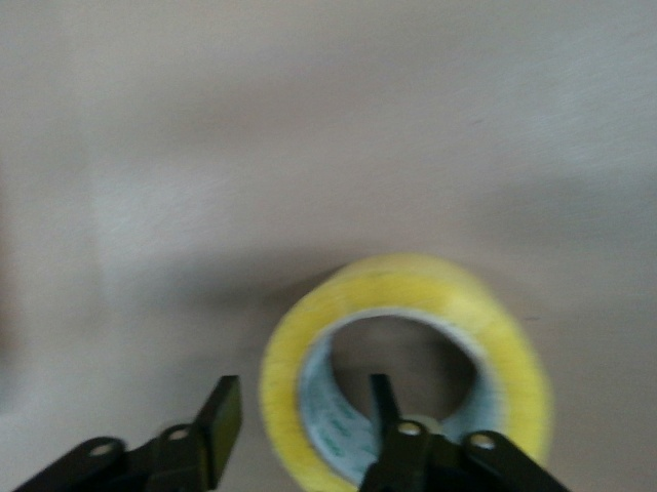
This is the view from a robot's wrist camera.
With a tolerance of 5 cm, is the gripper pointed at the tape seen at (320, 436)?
Yes.

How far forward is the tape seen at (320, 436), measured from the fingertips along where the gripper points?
0.9 cm ahead.

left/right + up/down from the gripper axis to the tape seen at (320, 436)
The gripper should go 0.6 cm to the right and 2.5 cm down.

